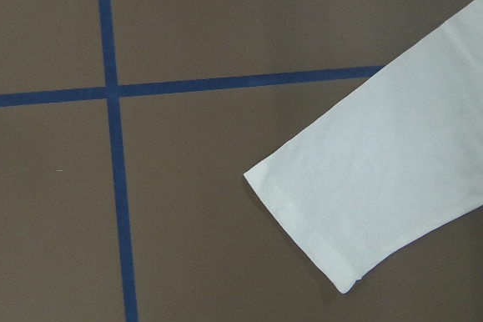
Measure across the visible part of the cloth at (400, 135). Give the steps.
Actual size ~ 14.8 cm
Edge pixels: (362, 85), (460, 216)
Size in the image = sqrt((460 - 362)**2 + (216 - 85)**2) = 164 px
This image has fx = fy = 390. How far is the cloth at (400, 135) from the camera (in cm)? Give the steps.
Depth = focal length * actual size / size in the image = 390 * 14.8 / 164 = 35.2 cm
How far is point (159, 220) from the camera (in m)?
0.314
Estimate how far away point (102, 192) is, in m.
0.310
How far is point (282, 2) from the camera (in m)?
0.340
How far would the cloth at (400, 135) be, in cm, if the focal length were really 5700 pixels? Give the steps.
Depth = focal length * actual size / size in the image = 5700 * 14.8 / 164 = 514.4 cm
